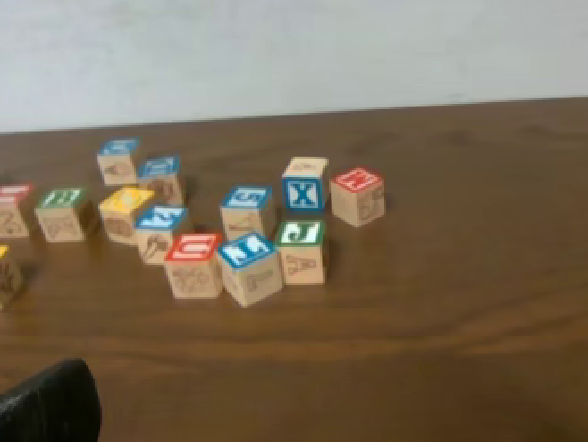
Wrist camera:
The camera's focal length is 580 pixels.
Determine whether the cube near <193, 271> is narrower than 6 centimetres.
yes

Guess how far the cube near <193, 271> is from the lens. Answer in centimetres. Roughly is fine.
It's 36 centimetres away.

